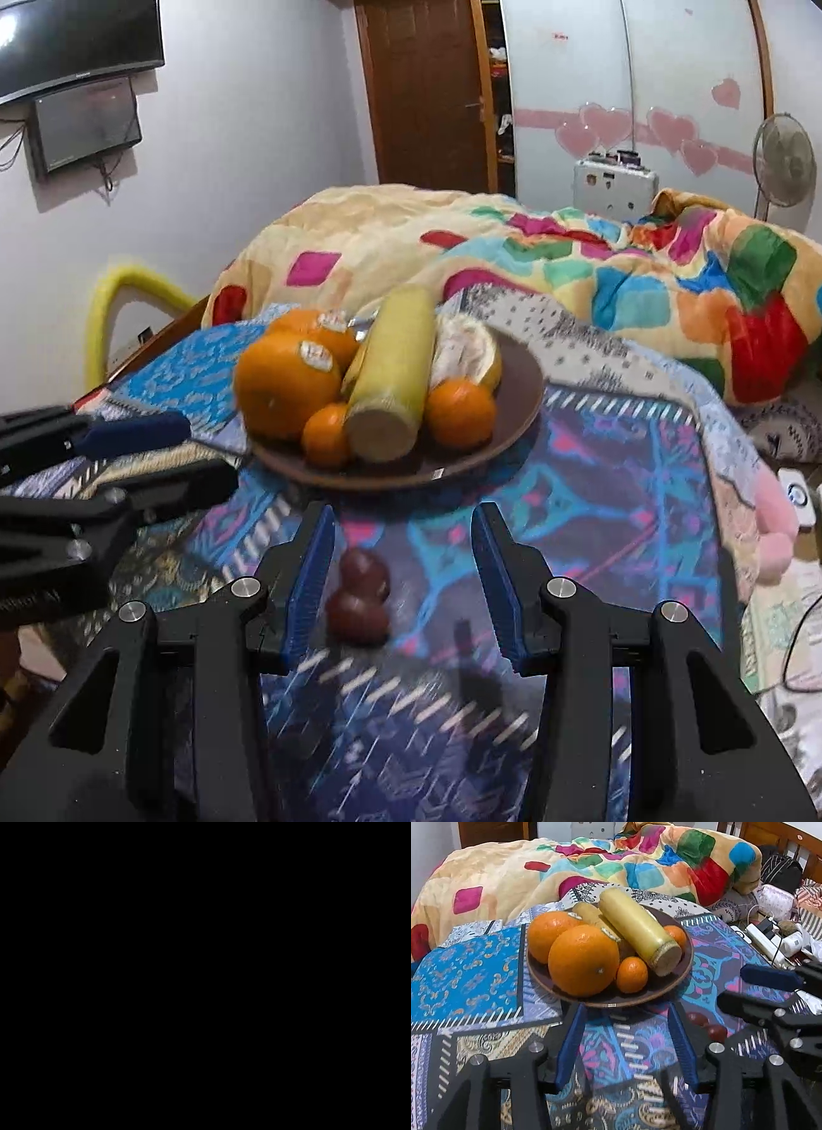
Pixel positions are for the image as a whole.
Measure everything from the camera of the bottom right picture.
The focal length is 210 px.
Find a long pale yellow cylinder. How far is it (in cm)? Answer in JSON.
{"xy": [640, 933], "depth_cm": 19.0}
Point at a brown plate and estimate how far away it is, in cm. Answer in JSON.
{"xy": [674, 980], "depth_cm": 19.5}
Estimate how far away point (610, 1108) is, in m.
0.120
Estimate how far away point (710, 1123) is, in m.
0.042
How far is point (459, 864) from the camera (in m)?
0.469
